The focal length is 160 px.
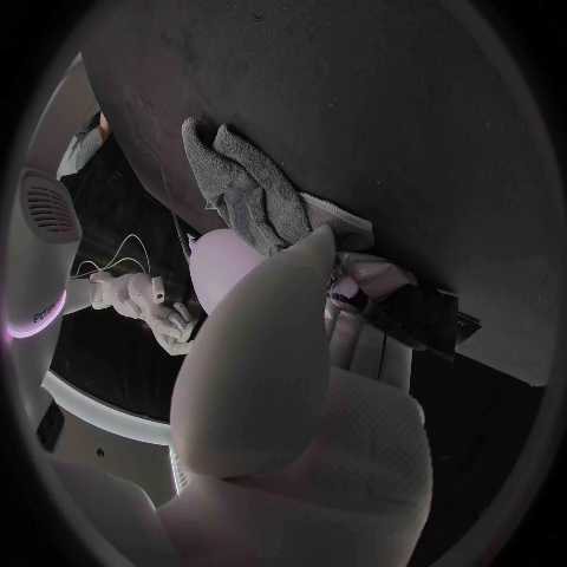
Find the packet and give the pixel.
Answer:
[416,319]

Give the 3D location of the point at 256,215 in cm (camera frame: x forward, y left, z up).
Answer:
(14.2, 2.7, 5.1)

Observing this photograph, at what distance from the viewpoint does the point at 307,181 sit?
0.116 m

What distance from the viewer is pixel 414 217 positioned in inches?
3.35

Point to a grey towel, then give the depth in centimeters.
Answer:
[251, 188], 13.3 centimeters

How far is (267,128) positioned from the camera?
90mm

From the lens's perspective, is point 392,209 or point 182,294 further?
point 182,294

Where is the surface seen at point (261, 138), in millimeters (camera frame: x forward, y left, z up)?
(99, 18, 86)

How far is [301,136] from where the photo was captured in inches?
3.34

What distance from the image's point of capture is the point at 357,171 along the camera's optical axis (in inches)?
3.39

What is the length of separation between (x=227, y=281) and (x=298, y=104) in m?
0.226

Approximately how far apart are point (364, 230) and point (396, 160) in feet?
0.176

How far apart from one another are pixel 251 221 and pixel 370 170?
4.50 inches

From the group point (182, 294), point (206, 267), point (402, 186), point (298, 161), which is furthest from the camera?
point (182, 294)

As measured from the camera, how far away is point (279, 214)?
13.7cm

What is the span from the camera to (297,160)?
0.339 ft

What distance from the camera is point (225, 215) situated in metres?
0.200

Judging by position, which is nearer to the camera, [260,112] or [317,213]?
[260,112]

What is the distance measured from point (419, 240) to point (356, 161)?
0.069 meters
